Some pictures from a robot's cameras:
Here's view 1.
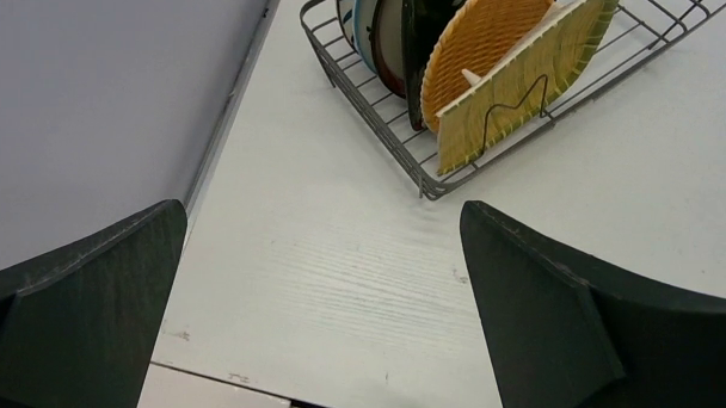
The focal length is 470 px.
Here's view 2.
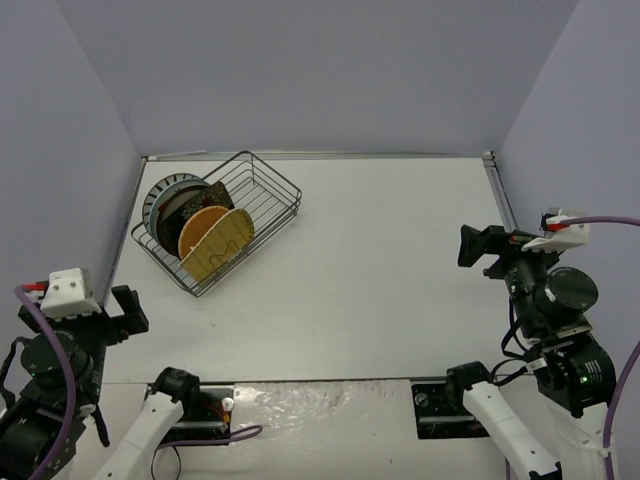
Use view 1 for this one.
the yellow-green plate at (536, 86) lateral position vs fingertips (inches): right 7.6
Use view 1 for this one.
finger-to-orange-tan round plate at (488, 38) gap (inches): 14.2
